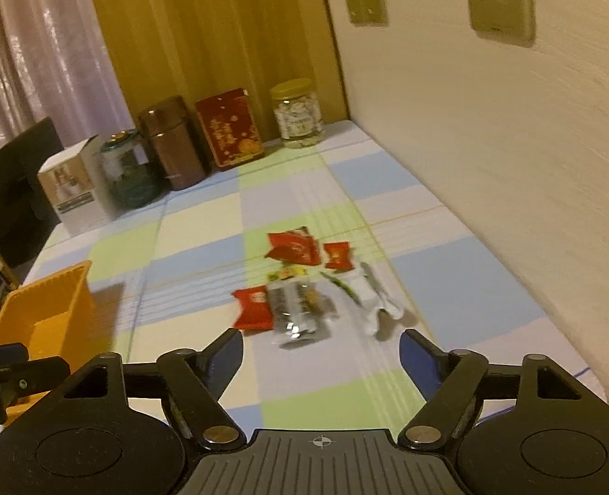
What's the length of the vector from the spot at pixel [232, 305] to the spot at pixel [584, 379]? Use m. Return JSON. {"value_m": 0.399}
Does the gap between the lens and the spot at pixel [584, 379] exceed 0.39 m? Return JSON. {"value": false}
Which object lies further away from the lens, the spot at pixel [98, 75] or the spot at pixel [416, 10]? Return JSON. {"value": "spot at pixel [98, 75]"}
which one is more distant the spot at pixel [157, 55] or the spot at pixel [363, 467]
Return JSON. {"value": "spot at pixel [157, 55]"}
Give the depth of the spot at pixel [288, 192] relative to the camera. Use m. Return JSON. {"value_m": 0.604}
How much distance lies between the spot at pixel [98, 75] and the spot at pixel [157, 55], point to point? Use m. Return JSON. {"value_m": 1.018}
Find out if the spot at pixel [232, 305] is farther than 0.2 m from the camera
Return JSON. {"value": true}
